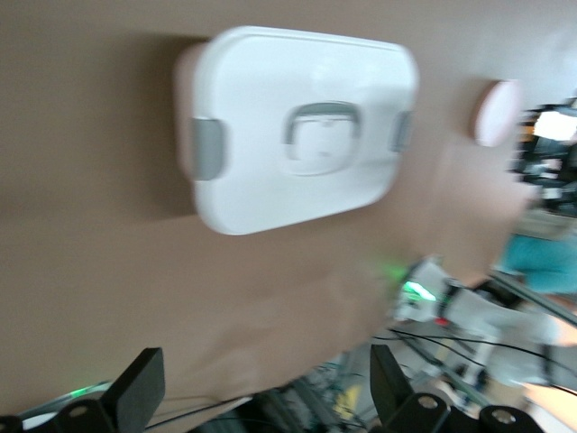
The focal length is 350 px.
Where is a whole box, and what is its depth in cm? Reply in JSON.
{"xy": [297, 180], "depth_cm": 45.5}
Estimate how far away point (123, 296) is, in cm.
55.4
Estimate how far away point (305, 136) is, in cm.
43.3
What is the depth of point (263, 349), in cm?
83.7
